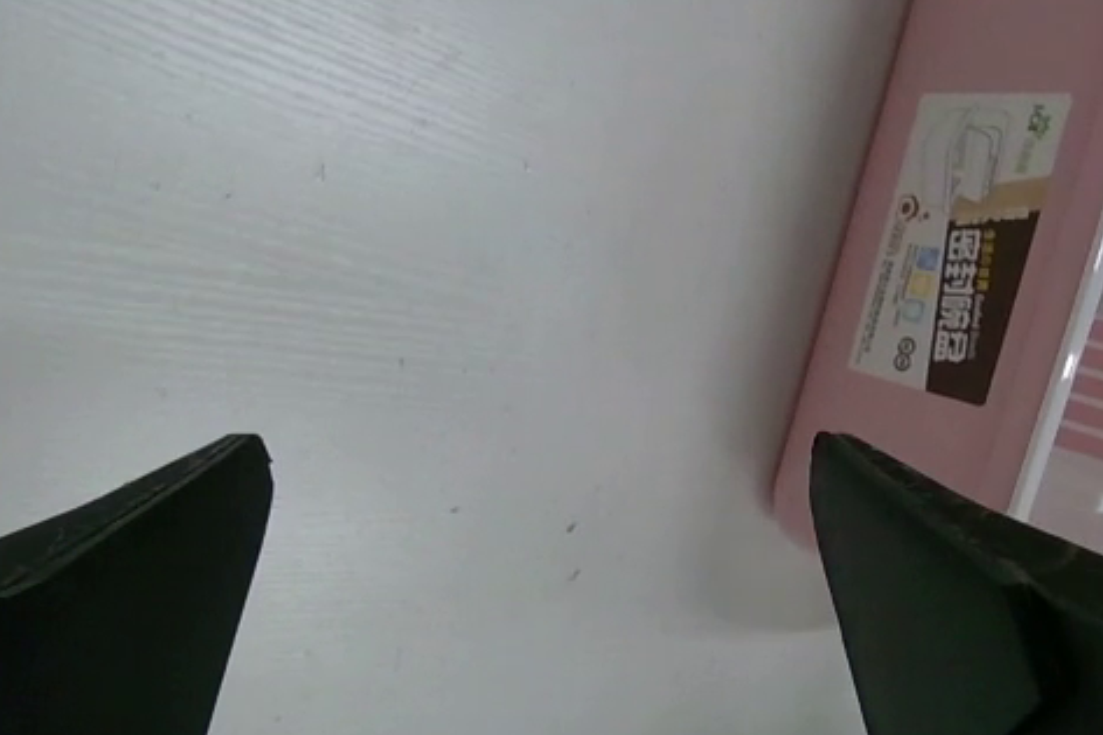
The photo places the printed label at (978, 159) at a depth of 0.445 m.
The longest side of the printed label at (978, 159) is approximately 0.147 m.
